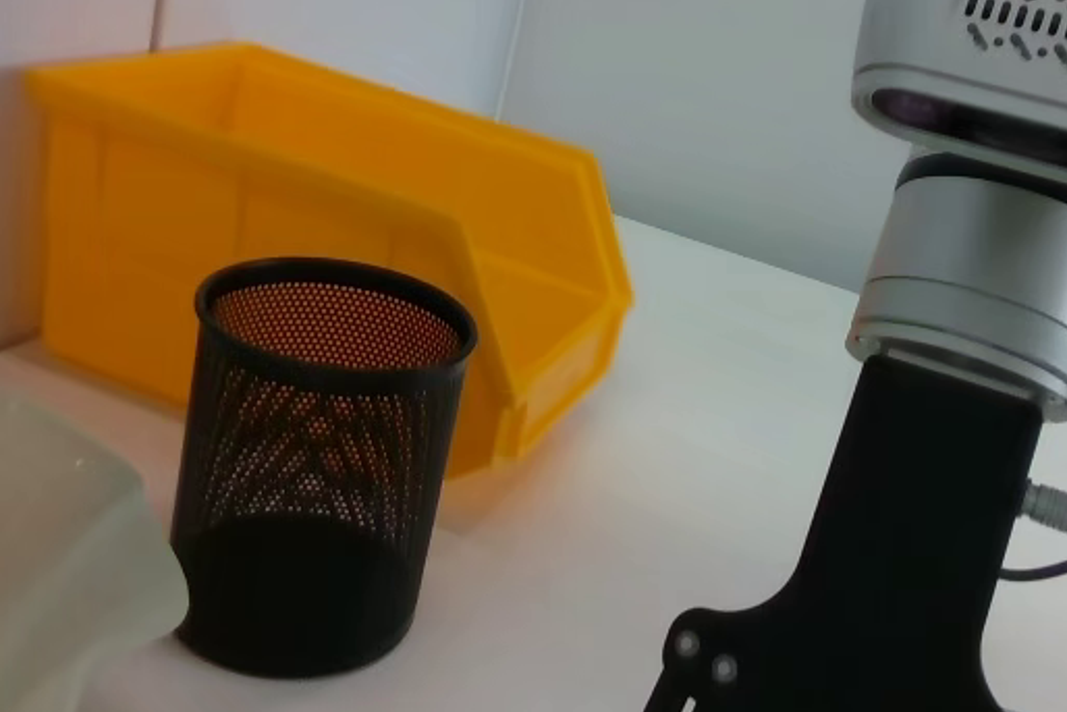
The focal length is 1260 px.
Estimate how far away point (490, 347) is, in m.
0.446
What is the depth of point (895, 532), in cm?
24.9
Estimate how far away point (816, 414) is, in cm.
66.1
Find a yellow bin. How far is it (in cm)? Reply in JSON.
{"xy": [196, 162], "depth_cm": 46.7}
